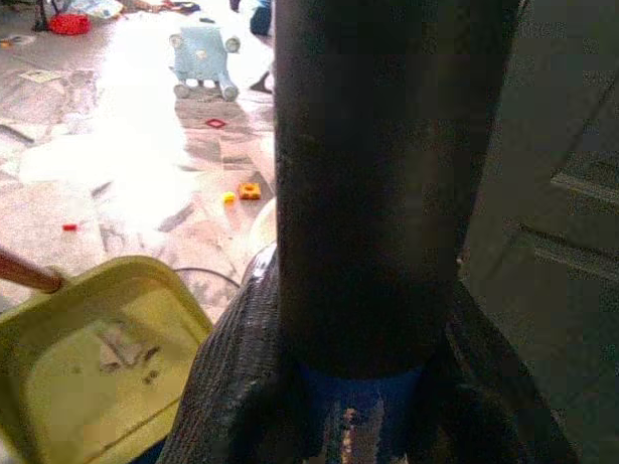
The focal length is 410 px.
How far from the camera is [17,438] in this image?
488 mm

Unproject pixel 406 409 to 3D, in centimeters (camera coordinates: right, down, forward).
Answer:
(1.5, 2.8, 6.5)

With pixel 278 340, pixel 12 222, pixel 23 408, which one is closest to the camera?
pixel 278 340

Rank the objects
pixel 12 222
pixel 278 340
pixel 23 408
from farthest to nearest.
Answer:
pixel 12 222
pixel 23 408
pixel 278 340

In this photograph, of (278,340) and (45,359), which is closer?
(278,340)

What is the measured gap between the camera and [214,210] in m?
1.307

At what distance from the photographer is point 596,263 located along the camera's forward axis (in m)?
0.531

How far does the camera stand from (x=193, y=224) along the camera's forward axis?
1236 millimetres

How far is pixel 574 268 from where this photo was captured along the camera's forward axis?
54.5 centimetres

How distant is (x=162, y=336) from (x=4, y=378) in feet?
0.621

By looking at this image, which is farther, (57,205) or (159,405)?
(57,205)

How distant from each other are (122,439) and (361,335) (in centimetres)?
59.2

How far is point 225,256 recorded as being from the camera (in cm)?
115.7

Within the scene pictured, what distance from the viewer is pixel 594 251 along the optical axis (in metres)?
0.523

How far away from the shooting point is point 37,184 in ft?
4.105

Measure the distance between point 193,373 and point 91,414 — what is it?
0.582 metres

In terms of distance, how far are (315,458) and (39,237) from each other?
1239 mm

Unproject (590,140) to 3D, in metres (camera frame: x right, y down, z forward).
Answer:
(0.313, -0.102, 0.453)

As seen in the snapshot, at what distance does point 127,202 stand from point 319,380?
1.327 m

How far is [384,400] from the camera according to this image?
62mm

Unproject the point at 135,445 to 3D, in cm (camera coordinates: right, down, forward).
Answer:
(-22.5, 27.5, 52.8)

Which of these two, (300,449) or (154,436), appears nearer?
(300,449)

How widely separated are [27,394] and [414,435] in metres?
0.616
